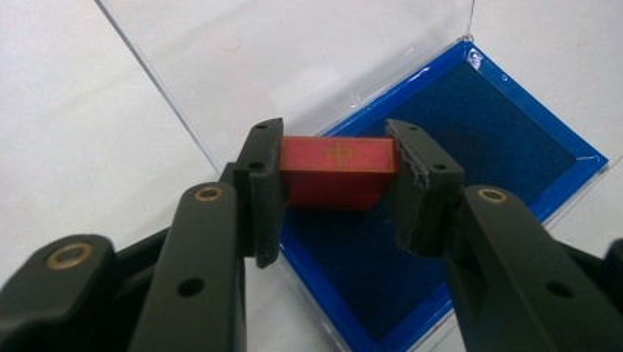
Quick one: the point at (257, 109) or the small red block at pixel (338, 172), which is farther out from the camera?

The point at (257, 109) sits farther back.

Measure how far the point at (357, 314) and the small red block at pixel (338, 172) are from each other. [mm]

It's about 53 mm.

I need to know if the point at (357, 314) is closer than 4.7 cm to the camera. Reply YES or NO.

NO

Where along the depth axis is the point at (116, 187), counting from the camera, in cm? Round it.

14 cm, roughly.

